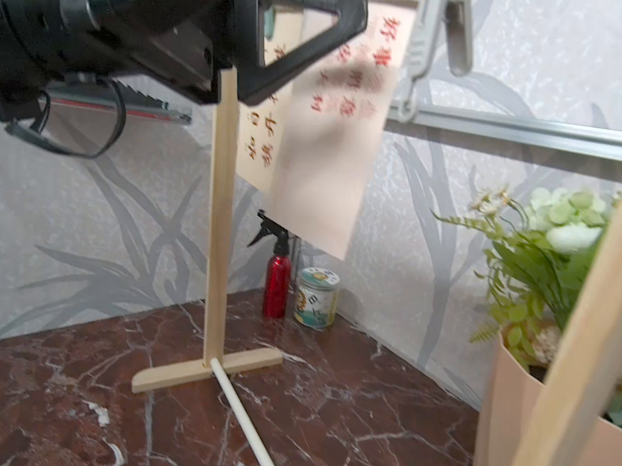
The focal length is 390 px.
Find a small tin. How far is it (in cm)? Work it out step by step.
Position in the image: (316, 289)
Endpoints: (312, 327), (320, 268)
Apparent span = √((320 - 312)² + (327 - 268)²) = 60 px
Physical span ≈ 10.8 cm
Distance = focal length × physical span / apparent span = 390 × 10.8 / 60 = 70.2 cm
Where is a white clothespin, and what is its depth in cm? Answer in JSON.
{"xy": [446, 4], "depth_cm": 18.4}
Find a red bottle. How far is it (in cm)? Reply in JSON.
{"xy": [278, 277], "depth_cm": 73.1}
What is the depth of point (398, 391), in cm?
61.1
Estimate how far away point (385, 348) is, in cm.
71.8
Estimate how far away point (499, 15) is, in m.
0.554
